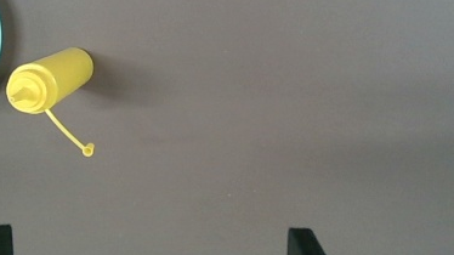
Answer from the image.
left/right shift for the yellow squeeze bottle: Left by 0.114 metres
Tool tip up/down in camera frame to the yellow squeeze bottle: Up
